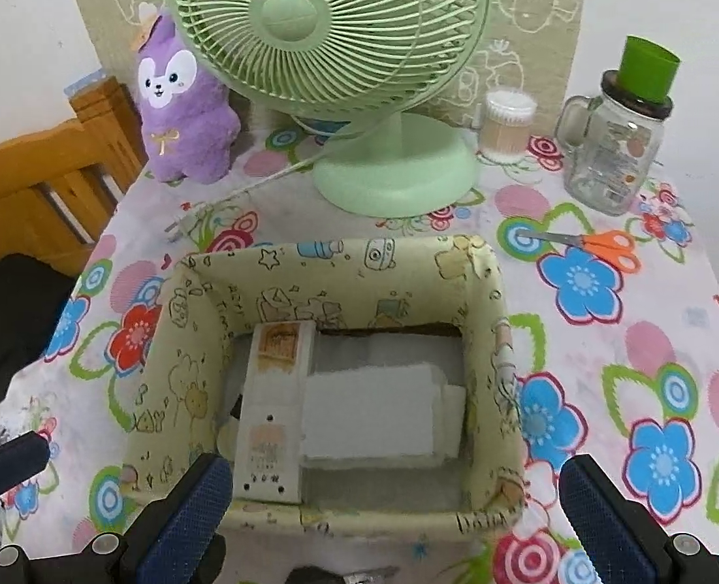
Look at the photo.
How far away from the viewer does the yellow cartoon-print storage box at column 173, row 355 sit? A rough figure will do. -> Relative to the camera, the yellow cartoon-print storage box at column 173, row 355 sits at a depth of 9 inches.
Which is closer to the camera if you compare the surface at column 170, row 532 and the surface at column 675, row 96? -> Between the surface at column 170, row 532 and the surface at column 675, row 96, the lens is nearest to the surface at column 170, row 532.
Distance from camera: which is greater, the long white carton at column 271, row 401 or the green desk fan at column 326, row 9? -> Comparing the long white carton at column 271, row 401 with the green desk fan at column 326, row 9, the object at greater depth is the long white carton.
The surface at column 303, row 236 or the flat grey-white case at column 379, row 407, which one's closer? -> Of the two, the flat grey-white case at column 379, row 407 and the surface at column 303, row 236, the one nearest the camera is the flat grey-white case at column 379, row 407.
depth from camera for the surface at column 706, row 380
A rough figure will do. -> The picture puts the surface at column 706, row 380 at a depth of 10 inches.
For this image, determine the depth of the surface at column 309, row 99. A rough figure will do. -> Relative to the camera, the surface at column 309, row 99 sits at a depth of 10 inches.
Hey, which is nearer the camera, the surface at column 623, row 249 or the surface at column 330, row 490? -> Of the surface at column 623, row 249 and the surface at column 330, row 490, the shallower in depth is the surface at column 330, row 490.
